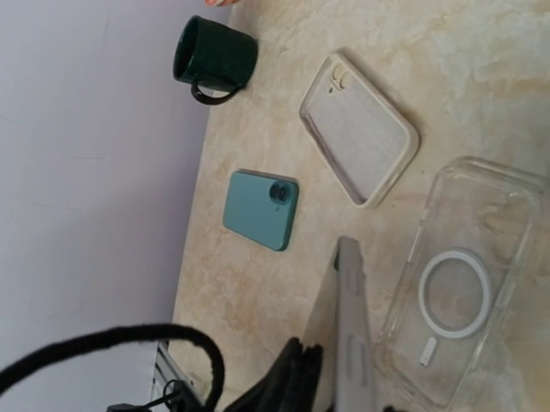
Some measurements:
**Is the spot at pixel column 384, row 51 at a shallower depth than the spot at pixel column 101, row 143? Yes or no?**
Yes

**Is the spot at pixel column 76, row 90 less than 80 centimeters away from where the picture was taken? Yes or no?**
Yes

**In this picture, how far from the camera is the spot at pixel column 76, row 24?**
Around 59.3 centimeters

**Compute the depth of the spot at pixel column 29, row 26 in camera coordinates.**
Around 55.9 centimeters

**Distance between the spot at pixel column 384, row 51 and the spot at pixel column 29, row 26 please**
Around 50.9 centimeters

**Find the distance between the spot at pixel column 382, row 63 and the camera.**
Around 34.8 centimeters

**Estimate the camera's range to the spot at pixel column 247, row 142.**
Around 53.7 centimeters

